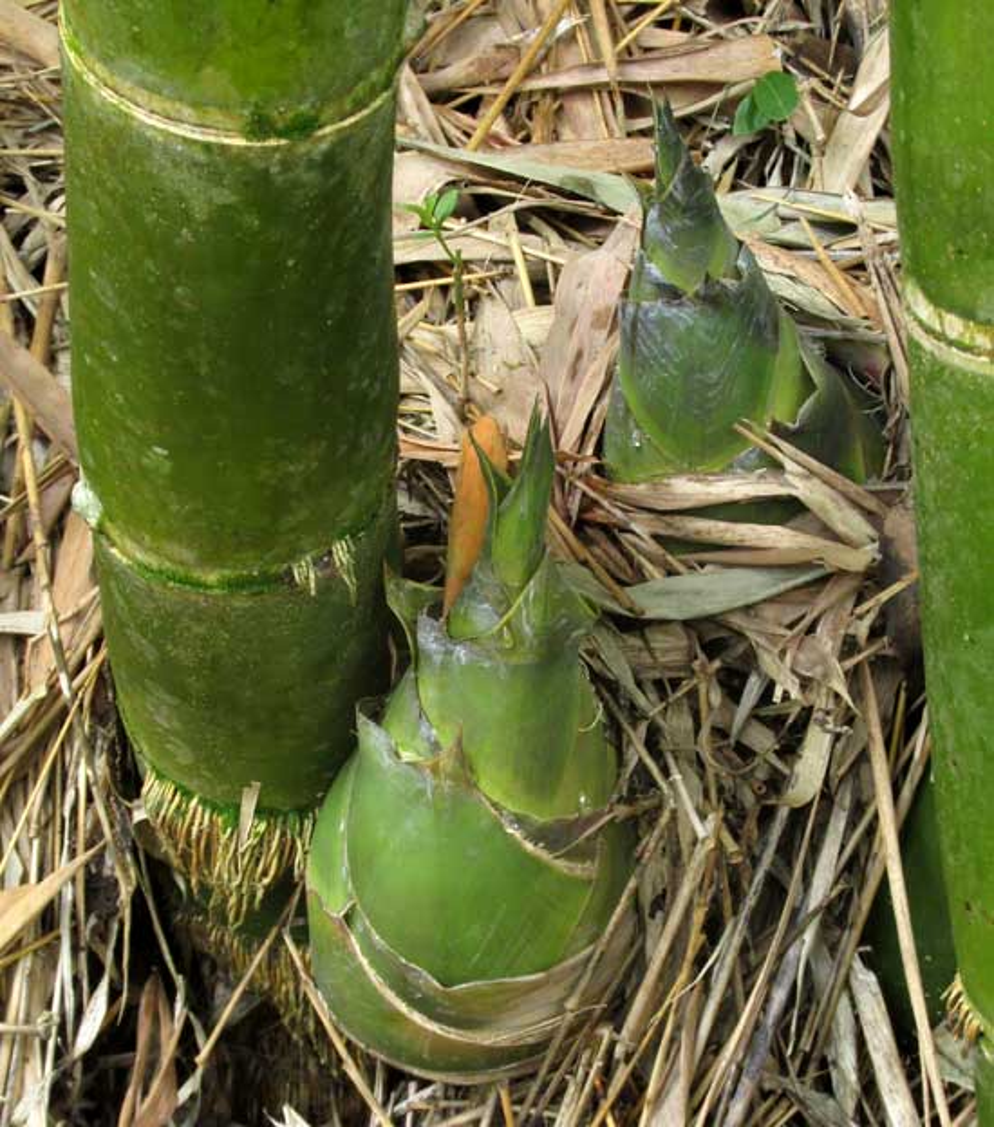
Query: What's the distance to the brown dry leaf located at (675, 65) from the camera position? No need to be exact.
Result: 1.3 meters
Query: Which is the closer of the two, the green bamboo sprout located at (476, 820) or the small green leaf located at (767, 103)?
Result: the green bamboo sprout
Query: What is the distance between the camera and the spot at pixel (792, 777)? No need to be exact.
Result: 1.1 meters
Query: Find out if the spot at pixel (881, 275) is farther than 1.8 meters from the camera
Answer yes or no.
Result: no
